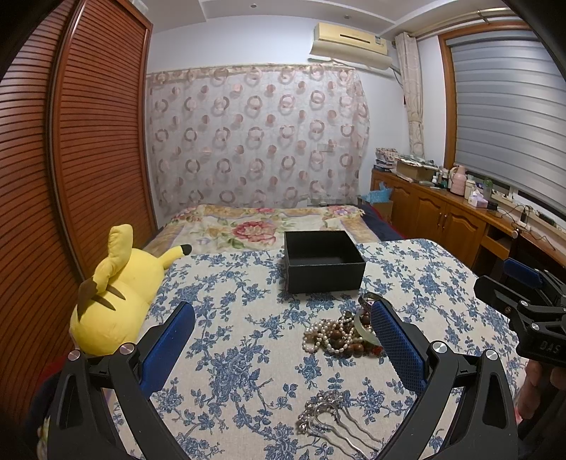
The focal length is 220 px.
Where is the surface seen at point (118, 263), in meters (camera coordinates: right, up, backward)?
(-0.457, -0.062, -0.477)

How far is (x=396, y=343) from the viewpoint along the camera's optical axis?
77 millimetres

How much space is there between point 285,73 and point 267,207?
1.445 metres

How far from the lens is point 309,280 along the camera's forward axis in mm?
343

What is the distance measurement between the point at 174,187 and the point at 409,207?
7.525 feet

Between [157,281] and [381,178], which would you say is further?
[381,178]

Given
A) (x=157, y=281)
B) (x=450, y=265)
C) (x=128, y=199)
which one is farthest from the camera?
(x=128, y=199)

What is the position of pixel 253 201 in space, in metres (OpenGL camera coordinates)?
(-0.302, 0.409, -2.229)

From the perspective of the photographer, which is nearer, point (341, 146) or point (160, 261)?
point (160, 261)

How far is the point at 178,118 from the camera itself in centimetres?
172.3

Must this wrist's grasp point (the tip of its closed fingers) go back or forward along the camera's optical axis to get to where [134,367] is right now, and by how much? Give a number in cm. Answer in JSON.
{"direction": "back", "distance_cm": 7.6}

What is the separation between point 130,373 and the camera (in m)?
0.048

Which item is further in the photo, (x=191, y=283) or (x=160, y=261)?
(x=160, y=261)

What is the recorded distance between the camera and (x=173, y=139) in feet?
5.950

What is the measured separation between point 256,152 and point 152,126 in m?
1.148

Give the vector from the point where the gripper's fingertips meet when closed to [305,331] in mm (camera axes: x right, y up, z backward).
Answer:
(30, -86, -143)

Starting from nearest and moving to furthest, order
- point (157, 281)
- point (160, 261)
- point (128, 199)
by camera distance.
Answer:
point (157, 281) < point (160, 261) < point (128, 199)

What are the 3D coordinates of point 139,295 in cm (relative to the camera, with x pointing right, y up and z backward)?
(-40.8, -15.7, -50.9)

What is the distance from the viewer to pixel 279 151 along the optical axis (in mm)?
2047

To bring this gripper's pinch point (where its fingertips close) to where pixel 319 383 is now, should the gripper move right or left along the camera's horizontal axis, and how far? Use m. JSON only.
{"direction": "right", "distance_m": 0.043}

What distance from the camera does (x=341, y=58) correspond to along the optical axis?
1643 mm

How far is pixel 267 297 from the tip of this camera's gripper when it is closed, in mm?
228

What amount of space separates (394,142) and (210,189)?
2.131 metres

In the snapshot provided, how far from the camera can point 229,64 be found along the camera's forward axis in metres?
1.569

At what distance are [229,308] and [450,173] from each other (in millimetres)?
1964

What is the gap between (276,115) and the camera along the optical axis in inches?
74.21

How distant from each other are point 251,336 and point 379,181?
229.1 centimetres
